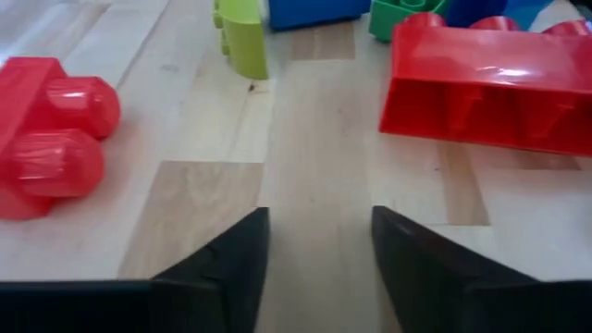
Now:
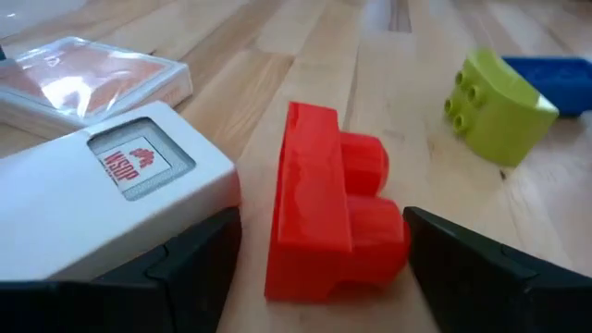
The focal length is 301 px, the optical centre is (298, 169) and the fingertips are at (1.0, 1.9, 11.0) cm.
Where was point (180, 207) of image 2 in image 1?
out of view
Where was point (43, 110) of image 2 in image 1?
out of view
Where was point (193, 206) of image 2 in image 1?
out of view
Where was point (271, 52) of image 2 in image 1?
[87, 1]
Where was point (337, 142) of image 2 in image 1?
[35, 88]
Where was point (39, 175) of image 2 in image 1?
out of view
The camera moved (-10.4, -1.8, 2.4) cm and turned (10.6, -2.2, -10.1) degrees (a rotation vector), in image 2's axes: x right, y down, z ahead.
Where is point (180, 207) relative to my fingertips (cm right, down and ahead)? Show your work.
Match in image 1: out of view, so can't triangulate
Estimated depth ≈ 9.5 cm
Right of the camera = (x - centre x) × depth / focal length = (180 - 298) × 9.5 / 301 = -3.7 cm
Down from the camera = (y - centre y) × depth / focal length = (207 - 169) × 9.5 / 301 = 1.2 cm
Offset = (right, down, depth) - fingertips = (-3.7, 1.2, 9.5) - (1.0, 1.9, 11.0) = (-4.7, -0.7, -1.5) cm
Would the fingertips close on that exact spot? maybe
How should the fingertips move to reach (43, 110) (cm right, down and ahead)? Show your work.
Match in image 1: out of view, so can't triangulate
Estimated depth ≈ 12.6 cm
Right of the camera = (x - centre x) × depth / focal length = (43 - 298) × 12.6 / 301 = -10.7 cm
Down from the camera = (y - centre y) × depth / focal length = (110 - 169) × 12.6 / 301 = -2.5 cm
Offset = (right, down, depth) - fingertips = (-10.7, -2.5, 12.6) - (1.0, 1.9, 11.0) = (-11.7, -4.4, 1.6) cm
Would the fingertips close on that exact spot? no
